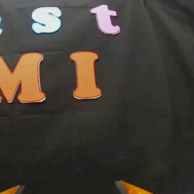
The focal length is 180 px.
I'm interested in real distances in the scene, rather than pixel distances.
**Question:** How far off is point (17,149) from point (19,119)? Roughly is fine. Answer in a sentence.
**Answer:** The distance is about 21 centimetres.

**Question:** depth from camera for point (48,49)
Roughly is fine. Answer in a sentence.
**Answer:** I'd estimate 109 centimetres.

**Question:** Could you tell me how far apart point (48,49) and point (9,178) really are? Roughly is fine. Tell me briefly.
**Answer:** Around 100 centimetres, point to point.

**Question:** Need depth of point (172,116) from the camera. Roughly is fine. Answer in a sentence.
**Answer:** The camera is 124 centimetres from point (172,116).

**Question:** How much extra distance from the camera does point (193,58) have compared with point (9,178)? Roughly is fine. Tell me briefly.
**Answer:** Around 17 centimetres, I think.

